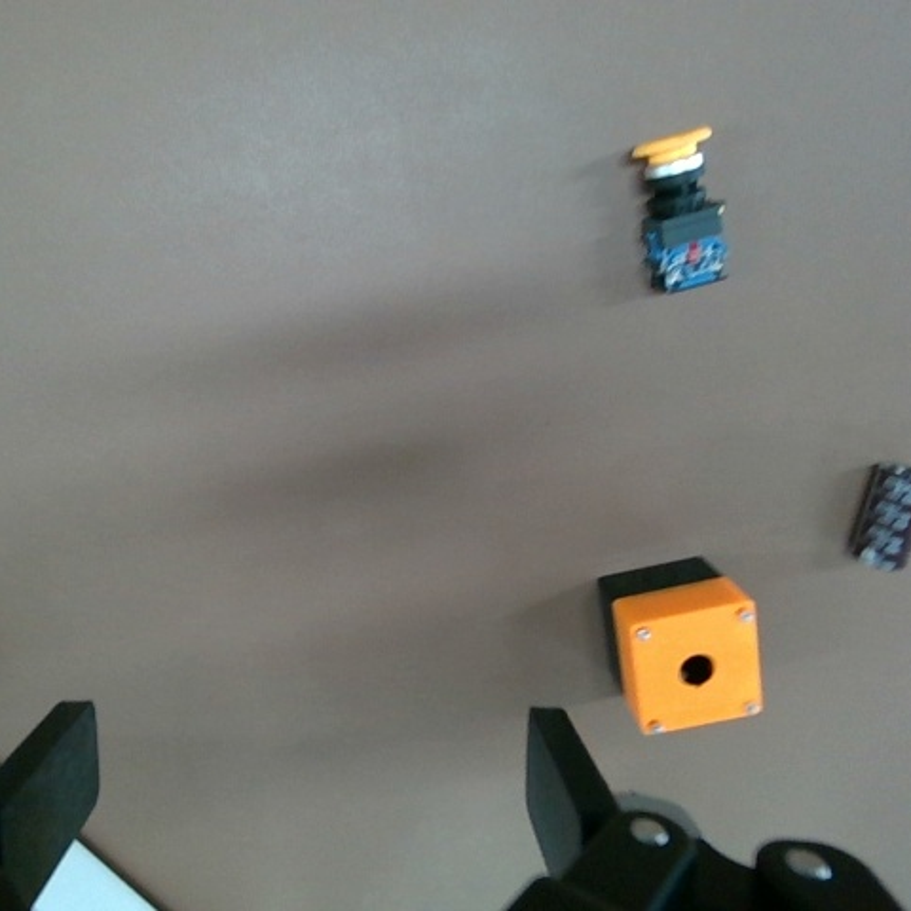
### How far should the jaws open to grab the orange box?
Somewhere near 0.079 m.

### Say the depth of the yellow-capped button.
I'd estimate 0.387 m.

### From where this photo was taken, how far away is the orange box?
0.427 m, roughly.

